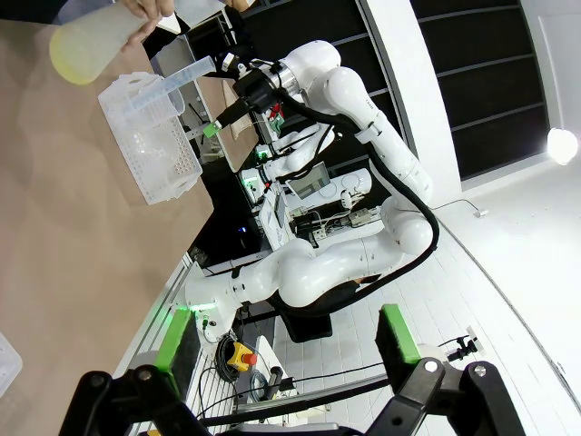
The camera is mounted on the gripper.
<question>Of point [271, 225] and point [465, 256], which is a longer way from the camera?</question>
<answer>Point [465, 256]</answer>
<question>How far does point [527, 137] lie from the point of view of this shot? Measure in feet.</question>
<answer>~14.5 feet</answer>
<question>Depth estimate for point [249, 85], please. Measure in feet.</question>
<answer>~2.1 feet</answer>
<question>Please identify which of point [71, 246] and point [259, 26] is nearest the camera.</question>
<answer>Point [71, 246]</answer>
